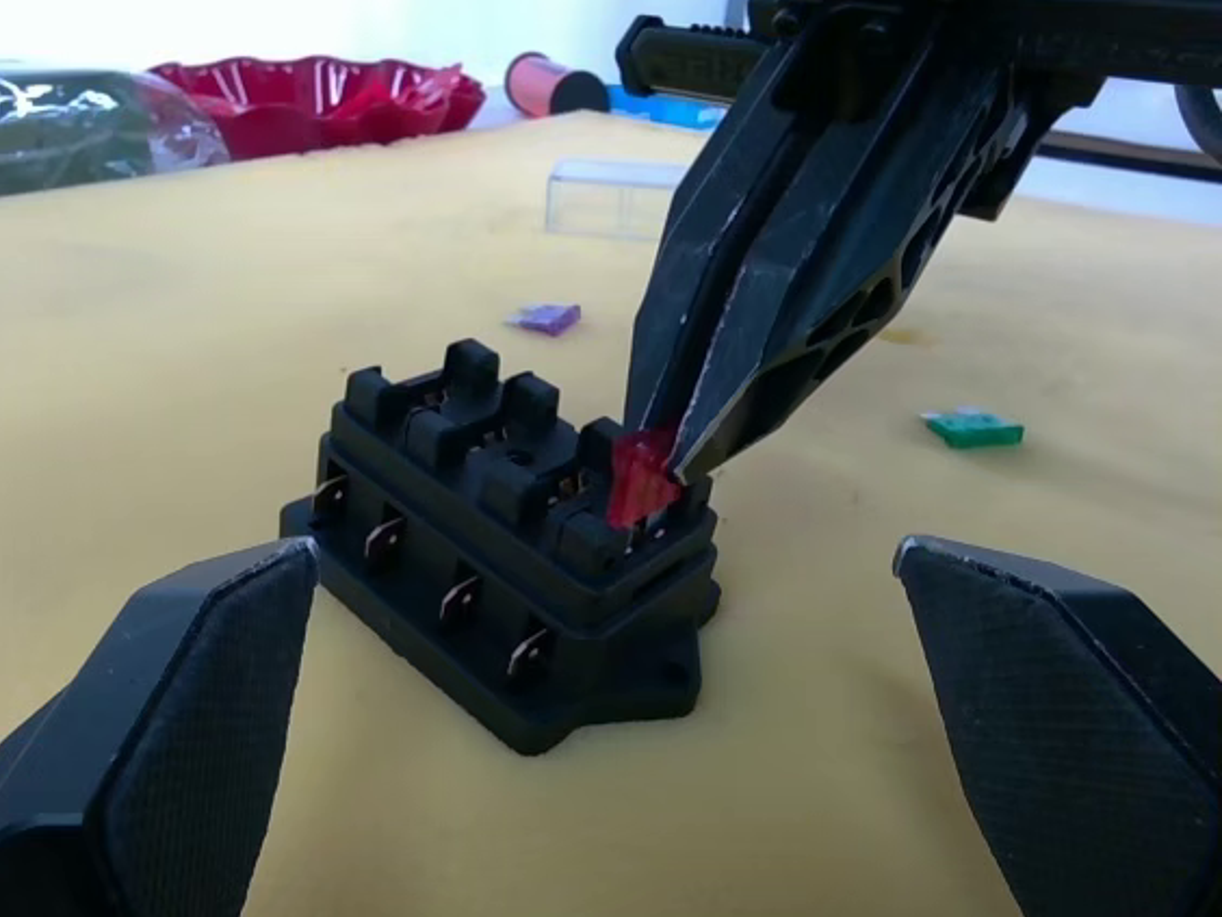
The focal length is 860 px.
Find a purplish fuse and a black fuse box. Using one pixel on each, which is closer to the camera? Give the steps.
Purplish fuse: pixel (544, 319), depth ≈ 27.1 cm
Black fuse box: pixel (486, 610), depth ≈ 13.9 cm
Comparison: 13.9 < 27.1
Answer: black fuse box
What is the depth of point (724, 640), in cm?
14.8
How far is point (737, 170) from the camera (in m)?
0.12
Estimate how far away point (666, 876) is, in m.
0.11
